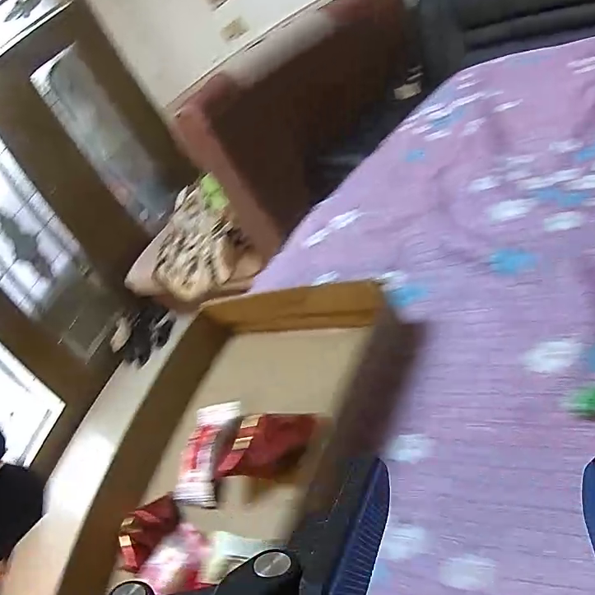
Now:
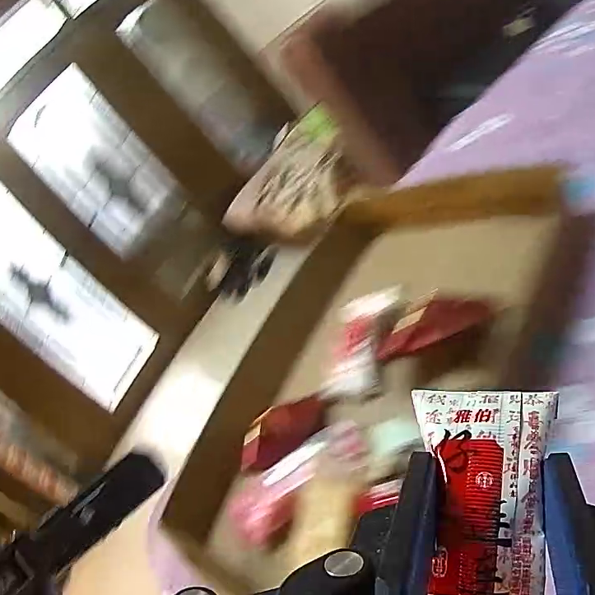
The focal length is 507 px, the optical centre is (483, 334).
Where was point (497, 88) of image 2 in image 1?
[356, 177]
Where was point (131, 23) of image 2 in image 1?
[44, 73]
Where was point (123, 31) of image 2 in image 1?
[36, 80]
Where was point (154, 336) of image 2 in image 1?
[59, 403]
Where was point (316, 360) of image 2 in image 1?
[174, 462]
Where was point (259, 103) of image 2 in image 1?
[162, 160]
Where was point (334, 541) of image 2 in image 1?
out of view
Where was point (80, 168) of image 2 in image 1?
out of view
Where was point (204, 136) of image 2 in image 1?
[108, 195]
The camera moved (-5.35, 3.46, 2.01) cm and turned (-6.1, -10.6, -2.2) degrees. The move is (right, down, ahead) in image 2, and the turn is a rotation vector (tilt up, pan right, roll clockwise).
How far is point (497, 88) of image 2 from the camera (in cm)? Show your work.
Same point in image 1: (356, 177)
Lens distortion: too large to triangulate
Estimated depth ≈ 51.7 cm
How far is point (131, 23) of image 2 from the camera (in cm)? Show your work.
Same point in image 1: (44, 73)
Lens distortion: too large to triangulate
Estimated depth ≈ 209.4 cm
